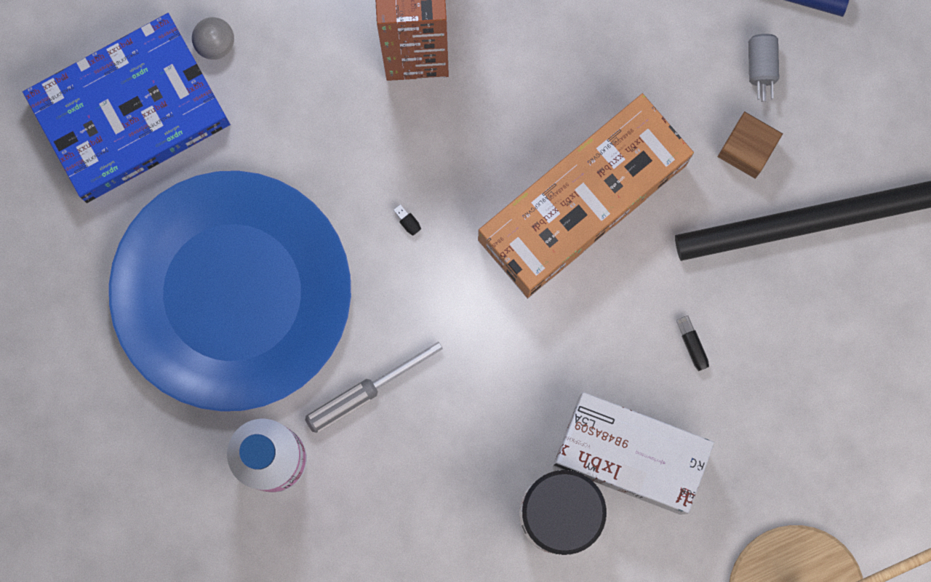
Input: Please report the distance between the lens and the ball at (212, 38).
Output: 196 centimetres
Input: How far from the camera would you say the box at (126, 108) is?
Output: 195 centimetres
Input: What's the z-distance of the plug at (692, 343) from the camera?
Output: 195 centimetres
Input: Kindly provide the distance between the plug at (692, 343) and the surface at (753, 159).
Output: 18 centimetres
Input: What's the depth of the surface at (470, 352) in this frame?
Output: 196 centimetres
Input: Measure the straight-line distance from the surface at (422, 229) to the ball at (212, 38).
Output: 26 centimetres
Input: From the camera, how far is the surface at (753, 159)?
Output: 194 centimetres
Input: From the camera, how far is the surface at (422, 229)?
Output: 198 centimetres
